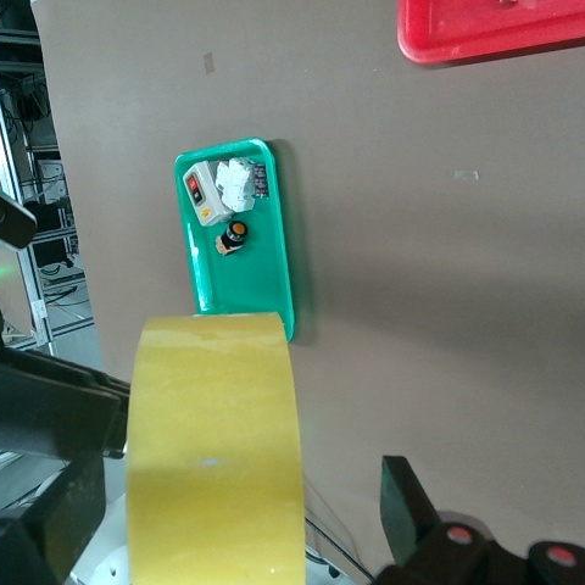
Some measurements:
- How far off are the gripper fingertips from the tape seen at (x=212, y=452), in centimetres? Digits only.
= 3.5
